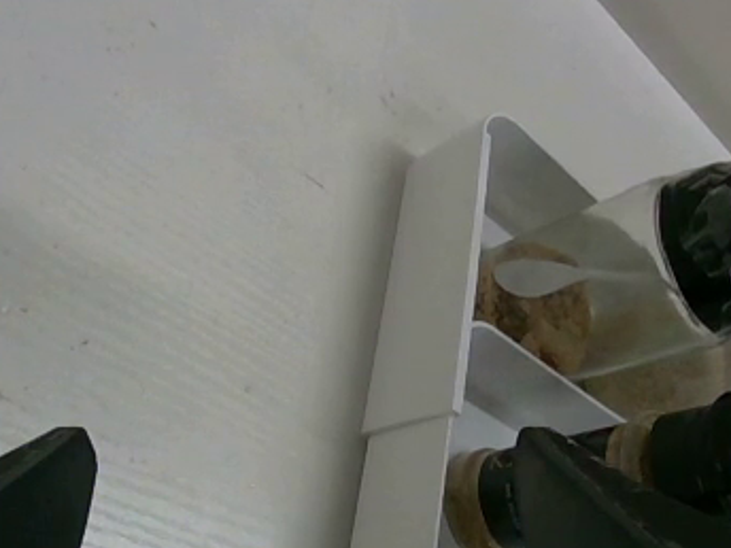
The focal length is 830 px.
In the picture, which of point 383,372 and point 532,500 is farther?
point 383,372

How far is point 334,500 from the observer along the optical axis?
0.26 m

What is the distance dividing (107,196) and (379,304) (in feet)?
0.36

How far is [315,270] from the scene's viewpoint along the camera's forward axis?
0.29 metres

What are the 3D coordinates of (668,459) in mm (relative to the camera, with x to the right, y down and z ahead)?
(87, 53, 236)

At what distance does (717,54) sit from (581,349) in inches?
14.55

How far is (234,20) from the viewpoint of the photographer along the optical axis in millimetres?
306

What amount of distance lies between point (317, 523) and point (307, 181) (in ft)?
0.40

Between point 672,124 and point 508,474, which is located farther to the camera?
point 672,124

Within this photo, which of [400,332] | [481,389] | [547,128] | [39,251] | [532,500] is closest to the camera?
[532,500]

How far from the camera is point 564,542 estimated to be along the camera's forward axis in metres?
0.12

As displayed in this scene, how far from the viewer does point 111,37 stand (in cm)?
26.3

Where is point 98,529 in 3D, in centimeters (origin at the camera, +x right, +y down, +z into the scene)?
(-6.9, 6.6, 20.6)

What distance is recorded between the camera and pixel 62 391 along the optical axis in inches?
8.36

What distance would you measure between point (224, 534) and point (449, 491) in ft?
0.30

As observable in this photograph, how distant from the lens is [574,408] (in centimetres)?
32.0

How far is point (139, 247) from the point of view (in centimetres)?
24.5

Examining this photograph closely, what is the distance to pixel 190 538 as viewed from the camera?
22.3 cm

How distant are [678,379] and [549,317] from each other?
0.08m

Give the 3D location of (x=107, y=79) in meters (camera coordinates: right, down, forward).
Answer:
(-0.079, -0.059, 0.257)

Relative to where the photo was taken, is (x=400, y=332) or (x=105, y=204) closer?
(x=105, y=204)

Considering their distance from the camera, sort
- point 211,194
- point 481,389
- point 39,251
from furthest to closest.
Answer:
point 481,389 → point 211,194 → point 39,251

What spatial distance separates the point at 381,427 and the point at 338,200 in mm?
89
